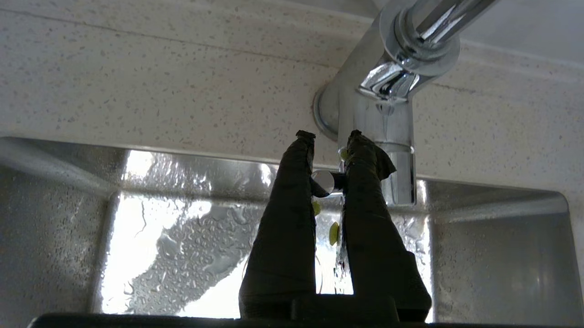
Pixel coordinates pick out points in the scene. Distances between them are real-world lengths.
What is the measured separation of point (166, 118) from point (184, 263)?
0.24 meters

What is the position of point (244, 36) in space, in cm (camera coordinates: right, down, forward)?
(-3.7, -10.0, 22.6)

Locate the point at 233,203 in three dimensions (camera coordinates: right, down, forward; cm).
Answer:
(-8.2, 4.9, 41.2)

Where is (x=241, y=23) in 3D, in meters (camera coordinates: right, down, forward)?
(-0.038, -0.106, 0.219)

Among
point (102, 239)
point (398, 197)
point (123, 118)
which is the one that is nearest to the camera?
point (398, 197)

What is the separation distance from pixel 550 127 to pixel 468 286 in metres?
0.23

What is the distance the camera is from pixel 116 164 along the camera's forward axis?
0.26 meters

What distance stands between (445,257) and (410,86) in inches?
14.18

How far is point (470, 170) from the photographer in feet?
0.85

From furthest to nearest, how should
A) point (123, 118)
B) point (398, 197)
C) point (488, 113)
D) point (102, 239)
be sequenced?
point (102, 239) → point (488, 113) → point (123, 118) → point (398, 197)

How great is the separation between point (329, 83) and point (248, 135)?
0.241 feet

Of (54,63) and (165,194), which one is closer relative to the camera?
(54,63)

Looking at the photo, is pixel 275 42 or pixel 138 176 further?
pixel 138 176

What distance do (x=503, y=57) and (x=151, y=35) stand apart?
0.907 ft

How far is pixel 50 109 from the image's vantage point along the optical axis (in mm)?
204

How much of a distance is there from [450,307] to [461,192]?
218 mm

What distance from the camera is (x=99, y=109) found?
0.692 feet

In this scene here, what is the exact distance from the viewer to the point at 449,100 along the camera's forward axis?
0.26 metres

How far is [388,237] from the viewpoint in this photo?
0.284 feet

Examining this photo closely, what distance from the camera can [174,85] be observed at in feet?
0.74

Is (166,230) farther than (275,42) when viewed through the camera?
Yes

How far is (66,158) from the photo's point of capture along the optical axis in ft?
0.80

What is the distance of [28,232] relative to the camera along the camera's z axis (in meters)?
0.24
